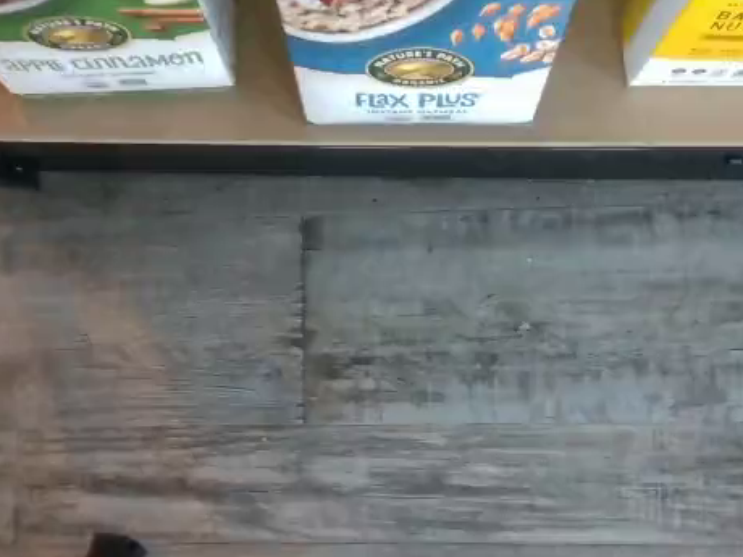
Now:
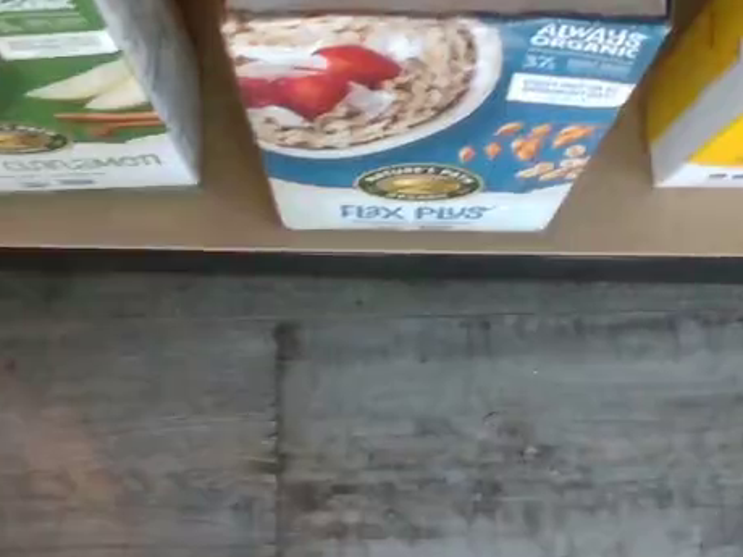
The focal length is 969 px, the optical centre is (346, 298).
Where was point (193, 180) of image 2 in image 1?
[229, 80]
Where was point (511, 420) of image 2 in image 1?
[507, 301]
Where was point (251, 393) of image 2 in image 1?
[280, 278]
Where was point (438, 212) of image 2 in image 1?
[437, 99]
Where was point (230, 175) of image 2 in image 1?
[261, 78]
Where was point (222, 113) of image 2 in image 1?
[254, 26]
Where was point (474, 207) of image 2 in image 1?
[467, 93]
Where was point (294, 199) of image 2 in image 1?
[316, 87]
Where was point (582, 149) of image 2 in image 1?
[552, 30]
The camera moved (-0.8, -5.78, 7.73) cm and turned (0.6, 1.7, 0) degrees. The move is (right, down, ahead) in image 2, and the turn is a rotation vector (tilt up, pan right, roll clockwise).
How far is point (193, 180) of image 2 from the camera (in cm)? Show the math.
Match in image 1: (229, 80)
Lens distortion: small
Corrected for the turn = (229, 80) rotated by (-0.6, -1.7, 0) degrees = (200, 90)
Parallax in y = 90 - 180 = -90 px
Pixels from centre = 90 - 298 = -208 px
Depth = (focal length × move down - pixels from centre × move ahead) / parallax = (969 × (-5.78) - (-208) × 7.73) / (-90) = (-5600.82 - (-1607.84)) / (-90) = -3992.98 / (-90) = 44.4 cm
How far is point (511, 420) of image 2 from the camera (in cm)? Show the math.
Match in image 1: (507, 301)
Lens distortion: small
Corrected for the turn = (507, 301) rotated by (-0.6, -1.7, 0) degrees = (478, 311)
Parallax in y = 311 - 420 = -109 px
Pixels from centre = 311 - 298 = 13 px
Depth = (focal length × move down - pixels from centre × move ahead) / parallax = (969 × (-5.78) - 13 × 7.73) / (-109) = (-5600.82 - 100.49) / (-109) = -5701.31 / (-109) = 52.3 cm
